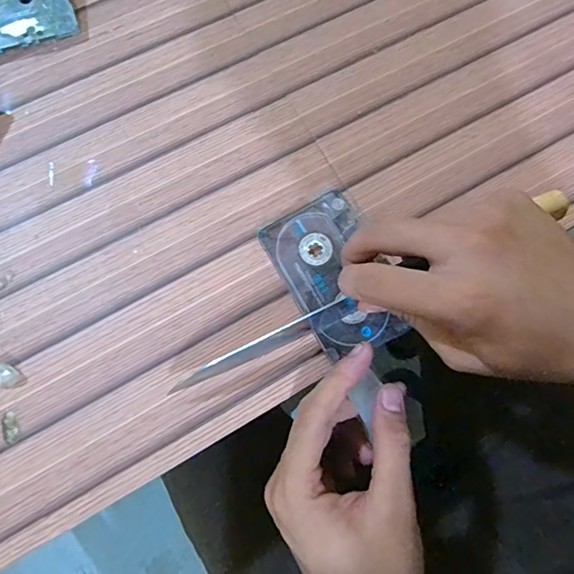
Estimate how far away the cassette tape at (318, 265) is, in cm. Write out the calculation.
Edge pixels: (300, 208), (379, 347)
Real span ≈ 10.1 cm
Span in pixels = √((379 − 300)² + (347 − 208)²) = 160 px
Focal length ≈ 470 px
Distance from the camera = focal length × real span / span in pixels = 470 × 10.1 / 160 = 29.7 cm
